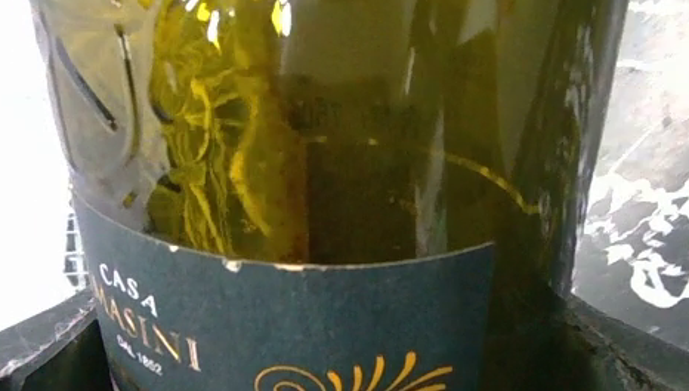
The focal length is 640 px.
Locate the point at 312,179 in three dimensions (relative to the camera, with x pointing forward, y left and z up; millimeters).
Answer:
(59, 3, 1)

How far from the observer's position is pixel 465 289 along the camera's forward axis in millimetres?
67

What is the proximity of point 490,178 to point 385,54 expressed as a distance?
1.7cm

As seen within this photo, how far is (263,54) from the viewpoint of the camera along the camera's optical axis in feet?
0.184

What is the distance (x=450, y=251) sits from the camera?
6.4 cm

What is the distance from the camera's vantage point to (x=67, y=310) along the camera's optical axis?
0.109 meters

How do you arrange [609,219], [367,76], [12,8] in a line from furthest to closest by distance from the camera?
[12,8] > [609,219] > [367,76]

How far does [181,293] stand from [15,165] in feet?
1.902

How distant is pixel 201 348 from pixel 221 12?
35mm

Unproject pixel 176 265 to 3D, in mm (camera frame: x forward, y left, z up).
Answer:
(65, 17, -7)

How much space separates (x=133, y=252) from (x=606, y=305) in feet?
0.892

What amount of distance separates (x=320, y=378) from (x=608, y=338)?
53 millimetres

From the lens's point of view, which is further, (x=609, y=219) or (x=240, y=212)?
(x=609, y=219)

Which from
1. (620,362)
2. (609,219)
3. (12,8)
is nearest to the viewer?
(620,362)

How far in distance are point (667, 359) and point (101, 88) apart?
3.16 inches

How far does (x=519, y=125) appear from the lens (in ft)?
0.209

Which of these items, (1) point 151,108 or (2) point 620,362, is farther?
(2) point 620,362

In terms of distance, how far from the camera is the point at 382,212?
61 mm

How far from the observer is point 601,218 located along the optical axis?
29.6 cm

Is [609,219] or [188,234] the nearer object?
[188,234]

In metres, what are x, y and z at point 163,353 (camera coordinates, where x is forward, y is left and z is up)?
(0.071, 0.020, -0.018)

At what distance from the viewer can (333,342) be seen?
0.213 ft

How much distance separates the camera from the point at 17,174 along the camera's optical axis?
575 millimetres
